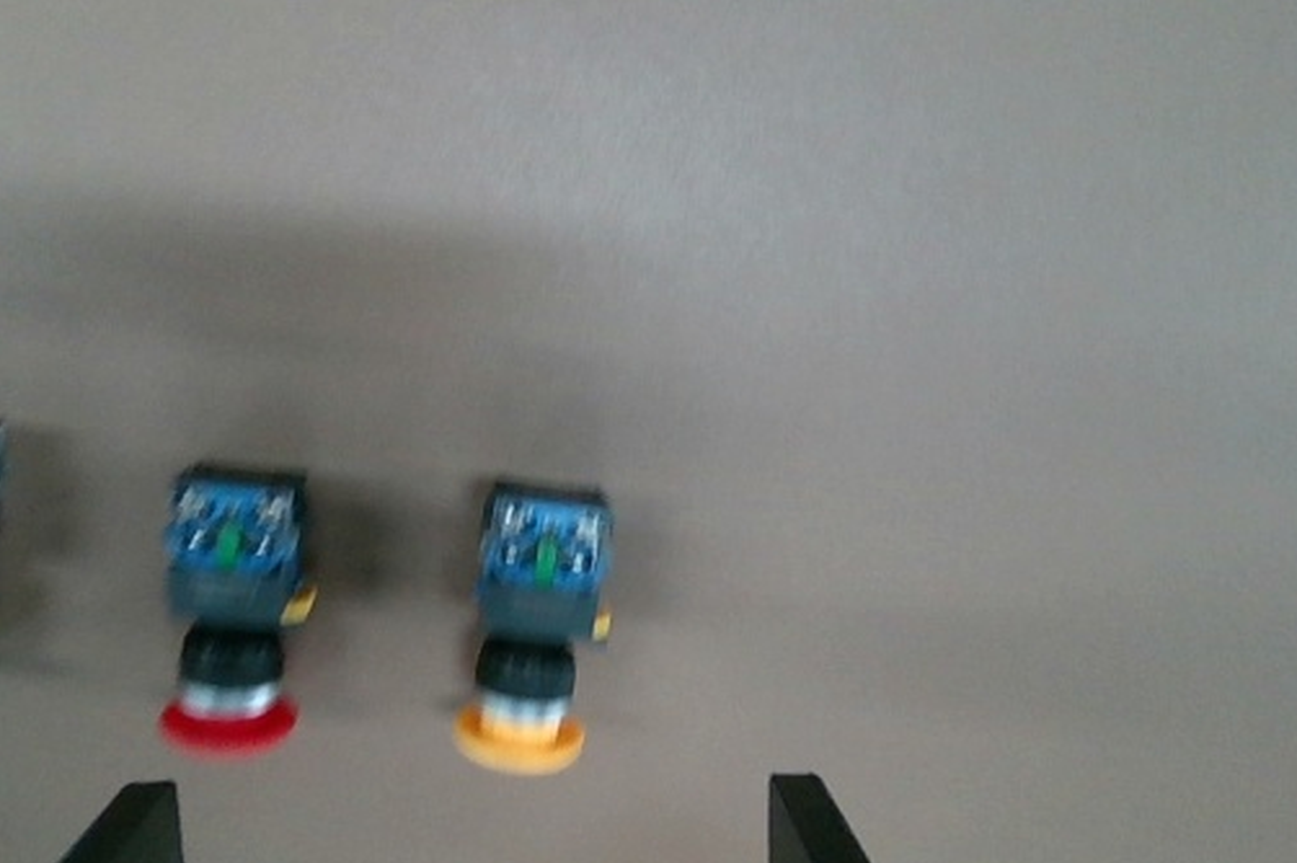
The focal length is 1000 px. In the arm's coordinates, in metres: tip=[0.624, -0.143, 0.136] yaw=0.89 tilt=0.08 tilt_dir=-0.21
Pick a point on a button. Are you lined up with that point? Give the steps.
Button: pixel (541, 634)
Where the gripper would land: (481, 565)
Error right in the picture ≈ 0.016 m
Error up in the picture ≈ -0.021 m
Picture right, in the arm's axes = (cos(yaw), sin(yaw)) = (cos(0.89), sin(0.89)) = (0.629, 0.777)
Picture up, in the arm's axes = (-sin(yaw), cos(yaw)) = (-0.777, 0.629)
Move = error right × picture right + error up × picture up = 0.016 × (0.629, 0.777) + (-0.021) × (-0.777, 0.629) = (0.026, -0.001) m
Target = tip + move = (0.624, -0.143) + (0.026, -0.001) = (0.650, -0.144) m
Length of the move = √(0.026² + (-0.001)²) = 0.026 m
Lined up (within 0.02 m)? 0.026 ≥ 0.02, so no
